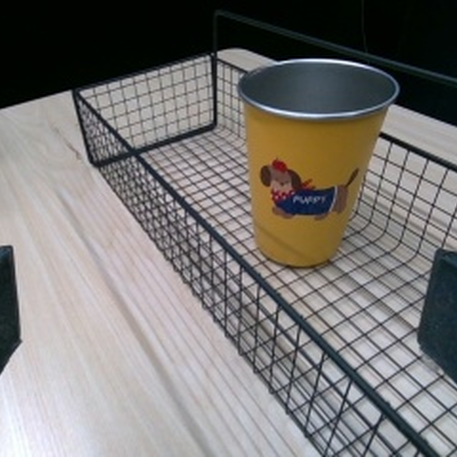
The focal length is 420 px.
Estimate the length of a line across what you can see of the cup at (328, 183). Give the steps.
True span ~ 12.4 cm
Edges: (315, 59), (336, 252)
Span in pixels = sqrt((336 - 315)**2 + (252 - 59)**2) = 194 px
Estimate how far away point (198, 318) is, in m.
0.25
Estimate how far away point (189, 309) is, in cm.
26.1
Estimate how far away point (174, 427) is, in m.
0.20
